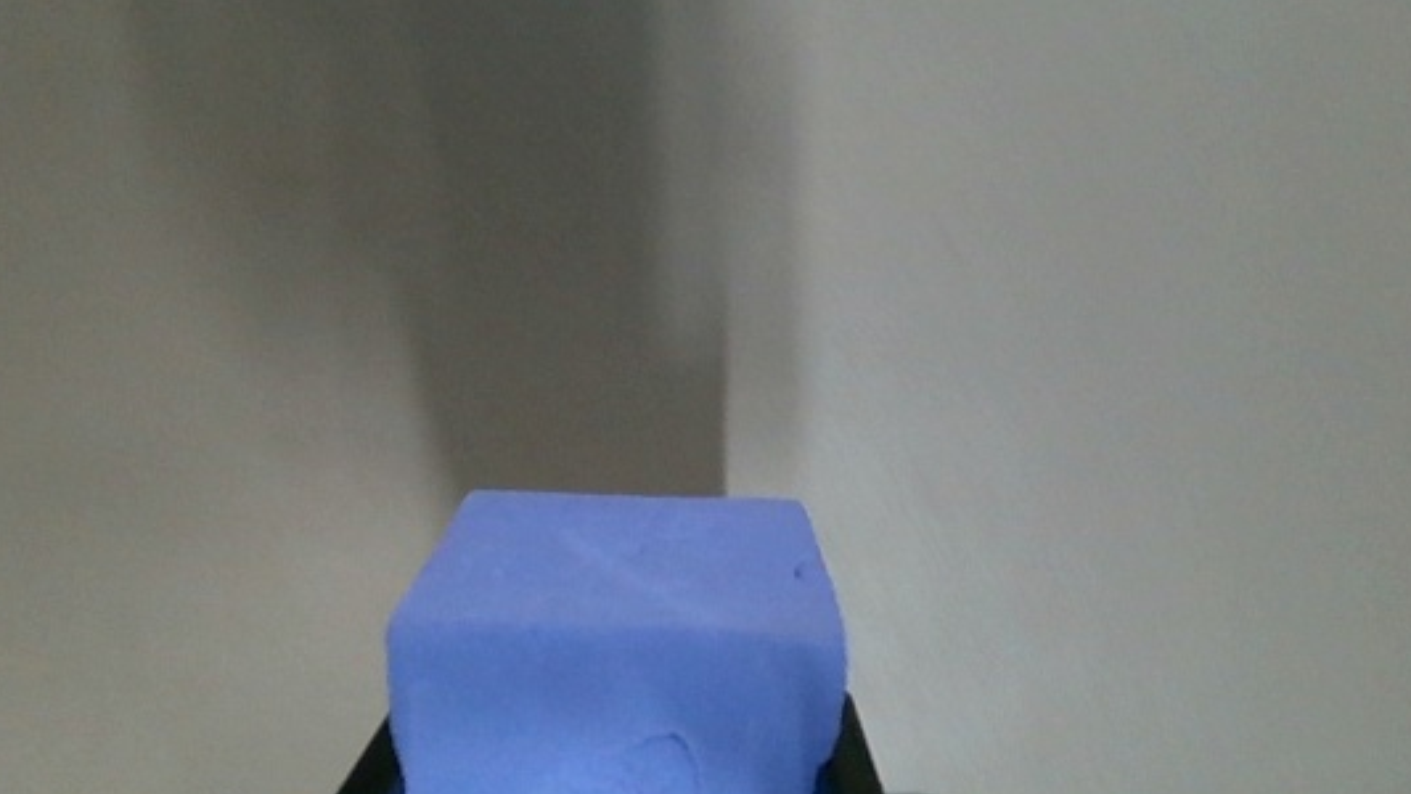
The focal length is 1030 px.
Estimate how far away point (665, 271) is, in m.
0.237
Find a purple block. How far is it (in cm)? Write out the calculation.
Position in the image: (618, 668)
Endpoints: (395, 742), (832, 742)
Apparent size = 832 - 395 = 437 px
Actual size ≈ 5.5 cm
Depth = focal length × actual size / apparent size = 1030 × 5.5 / 437 = 13.0 cm
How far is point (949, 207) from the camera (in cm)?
23.6
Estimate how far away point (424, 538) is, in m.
0.244
